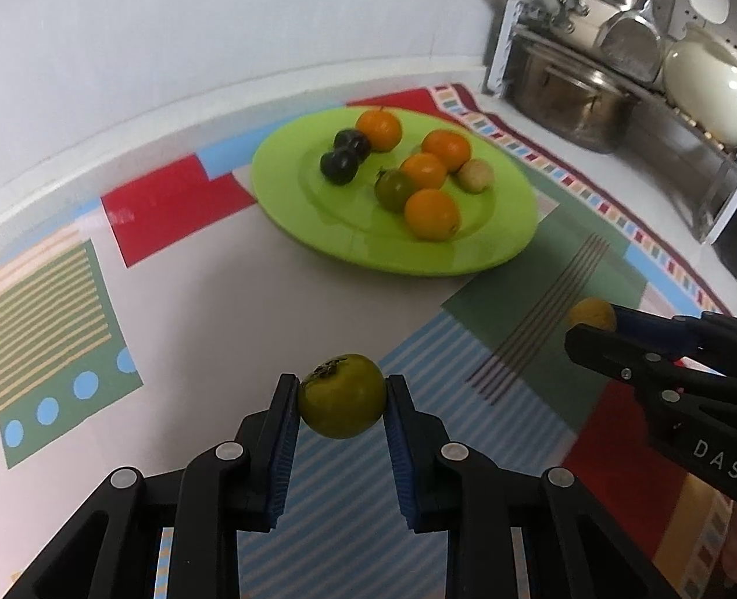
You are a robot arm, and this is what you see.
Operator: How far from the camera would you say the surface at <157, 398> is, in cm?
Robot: 14.4 cm
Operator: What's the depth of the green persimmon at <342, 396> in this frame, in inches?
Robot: 3.9 in
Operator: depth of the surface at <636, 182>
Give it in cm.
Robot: 38.0 cm
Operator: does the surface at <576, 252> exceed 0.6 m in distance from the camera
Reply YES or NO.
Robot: NO
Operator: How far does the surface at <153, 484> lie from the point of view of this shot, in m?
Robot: 0.065 m
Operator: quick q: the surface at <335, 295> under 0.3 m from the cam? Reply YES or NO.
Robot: YES
